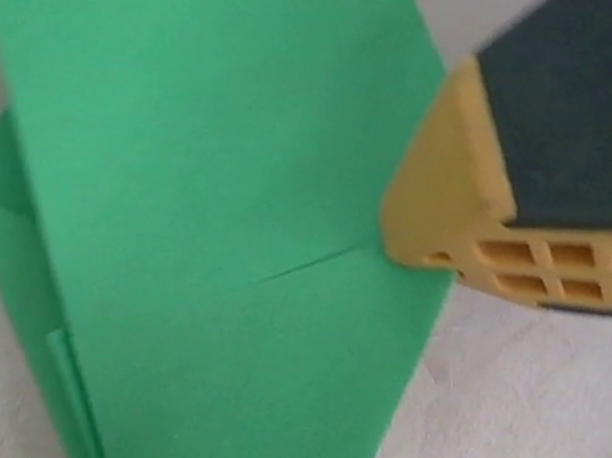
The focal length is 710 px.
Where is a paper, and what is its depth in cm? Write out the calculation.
Location: (223, 69)
Edges: (12, 315), (437, 312)
Size in pixels = sqrt((437 - 12)^2 + (315 - 312)^2) = 425 px
Actual size ≈ 9.3 cm
Depth = focal length * actual size / size in pixels = 710 * 9.3 / 425 = 15.5 cm
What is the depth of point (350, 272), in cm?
15.4
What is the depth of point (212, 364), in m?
0.146
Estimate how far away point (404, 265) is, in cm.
15.1
